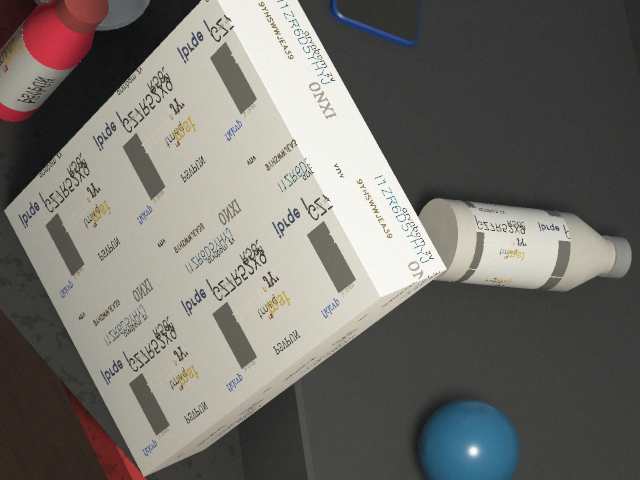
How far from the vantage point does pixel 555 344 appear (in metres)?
1.697

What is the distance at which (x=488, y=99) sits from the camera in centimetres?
176.3

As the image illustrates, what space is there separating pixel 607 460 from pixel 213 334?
403mm

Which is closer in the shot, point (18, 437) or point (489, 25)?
point (489, 25)

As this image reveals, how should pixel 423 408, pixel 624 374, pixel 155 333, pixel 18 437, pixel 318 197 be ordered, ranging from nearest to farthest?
1. pixel 318 197
2. pixel 155 333
3. pixel 423 408
4. pixel 624 374
5. pixel 18 437

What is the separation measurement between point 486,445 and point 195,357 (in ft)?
0.773

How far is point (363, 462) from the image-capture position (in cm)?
157.1

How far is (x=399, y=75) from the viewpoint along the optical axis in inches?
68.05

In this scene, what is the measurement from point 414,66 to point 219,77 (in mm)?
447

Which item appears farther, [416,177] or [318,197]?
[416,177]

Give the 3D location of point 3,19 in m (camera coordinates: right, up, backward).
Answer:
(-0.208, 0.145, -1.578)

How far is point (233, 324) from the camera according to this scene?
1.369m

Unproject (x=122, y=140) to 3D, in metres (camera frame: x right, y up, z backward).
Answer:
(-0.115, 0.058, -1.397)

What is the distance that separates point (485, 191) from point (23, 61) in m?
0.388

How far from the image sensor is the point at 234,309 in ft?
4.476

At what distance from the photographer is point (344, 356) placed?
1.599m

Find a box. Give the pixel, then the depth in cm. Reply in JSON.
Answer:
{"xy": [220, 228], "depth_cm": 135.2}

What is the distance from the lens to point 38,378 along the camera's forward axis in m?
2.382
